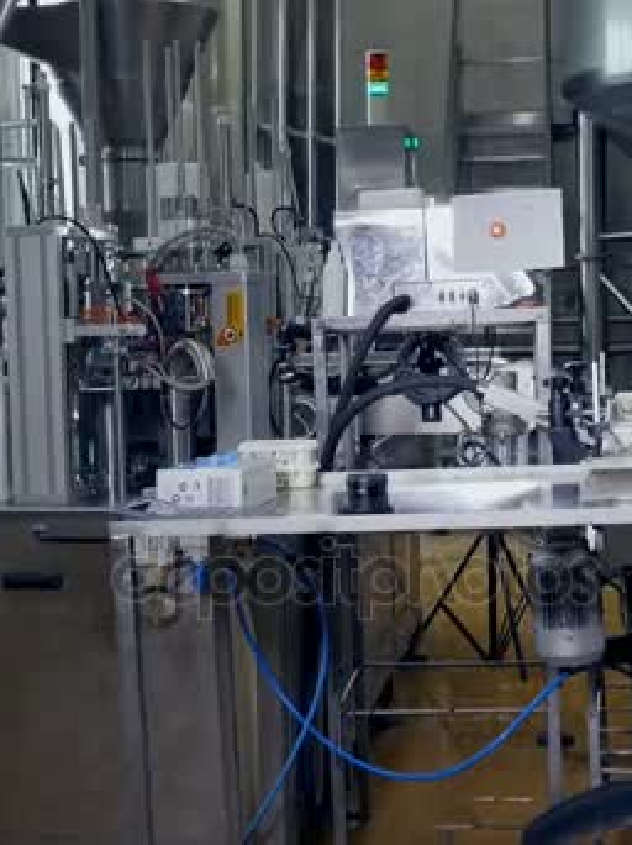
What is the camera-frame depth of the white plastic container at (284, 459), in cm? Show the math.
Opposite edges: (236, 451), (318, 451)
Actual span across the line of sight ≈ 11.9 cm
Span in pixels = 318 − 236 = 82 px
Focal length ≈ 1350 px
Distance from the camera = focal length × actual span / span in pixels = 1350 × 11.9 / 82 = 195.9 cm
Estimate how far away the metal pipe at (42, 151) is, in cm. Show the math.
Opposite edges: (36, 64), (43, 220)
Actual span across the line of sight ≈ 33.0 cm
Span in pixels = √((43 − 36)² + (220 − 64)²) = 156 px
Distance from the camera = focal length × actual span / span in pixels = 1350 × 33.0 / 156 = 285.6 cm
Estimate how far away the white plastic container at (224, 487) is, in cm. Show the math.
Opposite edges: (155, 493), (276, 481)
Actual span across the line of sight ≈ 15.8 cm
Span in pixels = √((276 − 155)² + (493 − 481)²) = 122 px
Distance from the camera = focal length × actual span / span in pixels = 1350 × 15.8 / 122 = 174.8 cm
